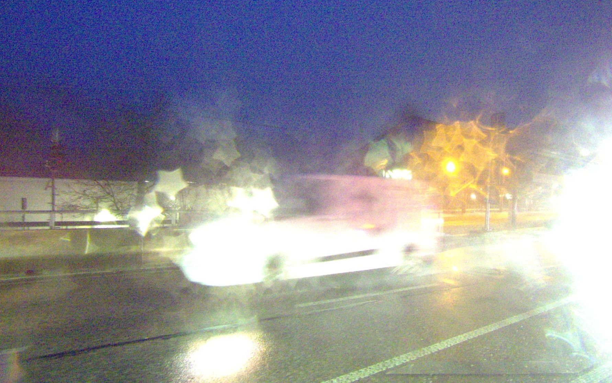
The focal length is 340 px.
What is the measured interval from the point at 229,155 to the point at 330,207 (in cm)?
2518

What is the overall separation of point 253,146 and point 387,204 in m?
25.2

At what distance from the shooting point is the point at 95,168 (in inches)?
1026

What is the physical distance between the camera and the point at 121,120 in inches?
1019

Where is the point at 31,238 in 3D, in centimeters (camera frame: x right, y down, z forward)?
(-509, 83, 625)

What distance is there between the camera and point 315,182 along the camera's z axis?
6.00 meters

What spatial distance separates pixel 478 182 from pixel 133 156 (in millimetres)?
29200

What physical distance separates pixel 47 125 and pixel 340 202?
39.8 ft

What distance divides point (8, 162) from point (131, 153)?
20255mm

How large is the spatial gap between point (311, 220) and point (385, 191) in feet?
5.63

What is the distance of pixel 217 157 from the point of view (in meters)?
29.4

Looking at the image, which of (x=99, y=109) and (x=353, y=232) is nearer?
(x=353, y=232)

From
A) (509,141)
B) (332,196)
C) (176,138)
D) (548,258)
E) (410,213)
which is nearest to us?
(332,196)

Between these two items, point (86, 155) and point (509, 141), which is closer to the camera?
point (509, 141)

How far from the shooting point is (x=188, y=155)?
33306mm

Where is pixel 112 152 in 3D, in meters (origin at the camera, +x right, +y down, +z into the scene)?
(-17.76, -3.43, 31.09)

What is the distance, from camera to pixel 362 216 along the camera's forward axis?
6.10 metres

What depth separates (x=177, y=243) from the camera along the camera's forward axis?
7513 mm

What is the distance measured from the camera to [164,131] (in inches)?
1254

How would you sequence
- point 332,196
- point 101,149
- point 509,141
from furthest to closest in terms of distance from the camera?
point 101,149
point 509,141
point 332,196

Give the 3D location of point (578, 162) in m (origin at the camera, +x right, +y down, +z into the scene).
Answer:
(20.14, -2.09, 25.17)

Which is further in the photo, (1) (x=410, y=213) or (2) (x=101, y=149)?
(2) (x=101, y=149)

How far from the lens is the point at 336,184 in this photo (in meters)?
6.03
